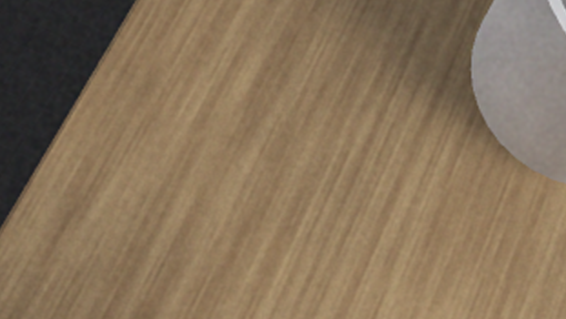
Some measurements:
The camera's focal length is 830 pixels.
> How long would a straight line from the spot at pixel [283, 201] to the spot at pixel [213, 237] be? Use mm.
25 millimeters
> Between the spot at pixel [421, 250] and the spot at pixel [508, 164], what's the distance? Use mm.
41 millimeters
> Estimate the distance between the camera and the spot at pixel [421, 250]. Use mm.
265 millimeters
